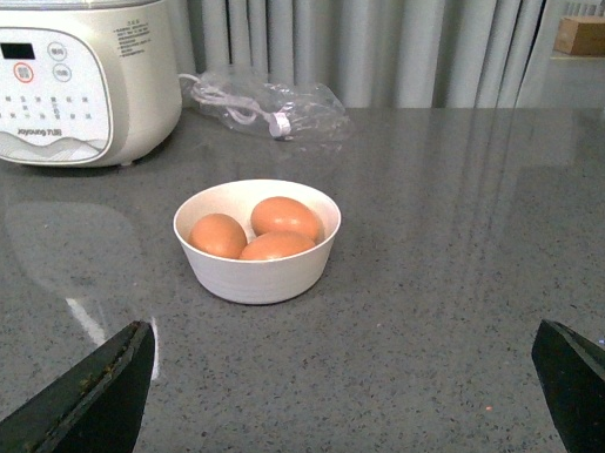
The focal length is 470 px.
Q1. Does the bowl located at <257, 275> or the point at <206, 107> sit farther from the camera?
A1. The point at <206, 107>

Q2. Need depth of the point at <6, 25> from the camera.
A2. 414 mm

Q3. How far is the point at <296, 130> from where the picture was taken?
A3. 600 mm

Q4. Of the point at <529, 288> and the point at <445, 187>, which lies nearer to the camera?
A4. The point at <529, 288>

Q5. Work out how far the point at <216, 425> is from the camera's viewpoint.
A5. 238 mm

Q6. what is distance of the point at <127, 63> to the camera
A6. 455 mm

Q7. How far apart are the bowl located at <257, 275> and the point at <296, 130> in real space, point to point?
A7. 344 mm

